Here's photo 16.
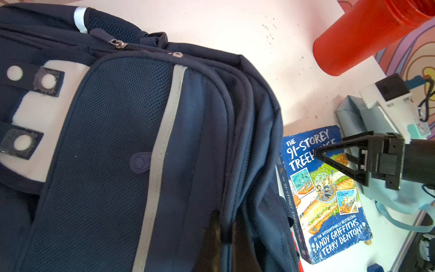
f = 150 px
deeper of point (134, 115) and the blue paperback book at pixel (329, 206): The blue paperback book at pixel (329, 206)
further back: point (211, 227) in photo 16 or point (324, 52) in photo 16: Point (324, 52) in photo 16
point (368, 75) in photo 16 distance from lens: 16.6in
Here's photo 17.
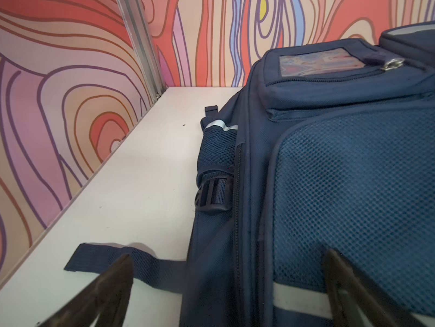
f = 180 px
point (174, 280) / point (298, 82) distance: 7.6in
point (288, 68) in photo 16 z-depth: 13.6in
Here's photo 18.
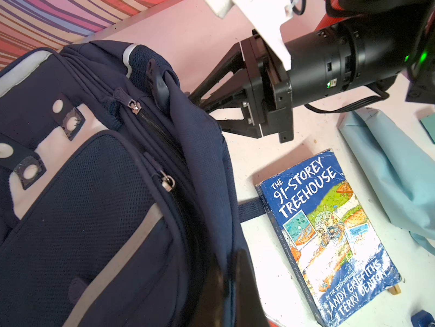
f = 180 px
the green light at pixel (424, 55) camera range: 4.8in
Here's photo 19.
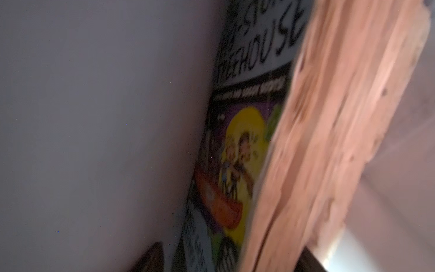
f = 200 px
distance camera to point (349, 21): 2.2in
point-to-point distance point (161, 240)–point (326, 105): 3.6in
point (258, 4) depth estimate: 3.2in
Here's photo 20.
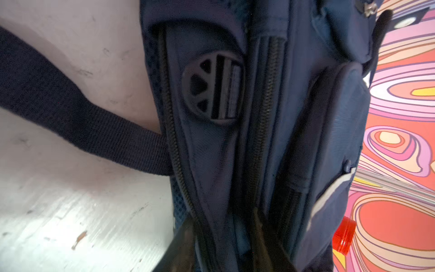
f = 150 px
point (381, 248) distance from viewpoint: 22.5in
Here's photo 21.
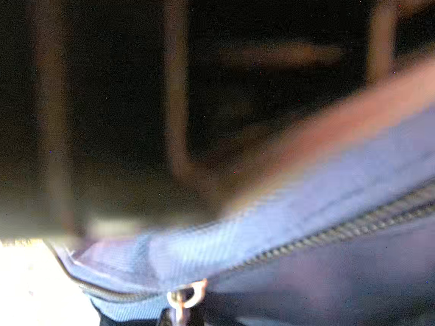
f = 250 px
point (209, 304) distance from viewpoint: 3.6in
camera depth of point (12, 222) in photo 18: 6.9in
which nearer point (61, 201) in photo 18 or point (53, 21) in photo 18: Point (61, 201) in photo 18
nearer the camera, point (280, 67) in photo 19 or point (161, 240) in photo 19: Point (280, 67) in photo 19
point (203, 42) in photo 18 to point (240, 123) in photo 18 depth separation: 6.8in
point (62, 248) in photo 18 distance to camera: 6.1in
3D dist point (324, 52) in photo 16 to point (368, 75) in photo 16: 7.0in
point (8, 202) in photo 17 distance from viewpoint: 9.2in
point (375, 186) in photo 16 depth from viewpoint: 11.7in
